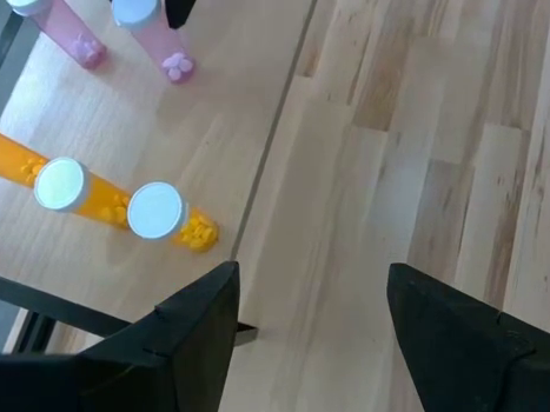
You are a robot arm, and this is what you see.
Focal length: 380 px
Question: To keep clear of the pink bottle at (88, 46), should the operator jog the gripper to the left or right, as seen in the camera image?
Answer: right

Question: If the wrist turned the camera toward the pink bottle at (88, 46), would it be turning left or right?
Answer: left

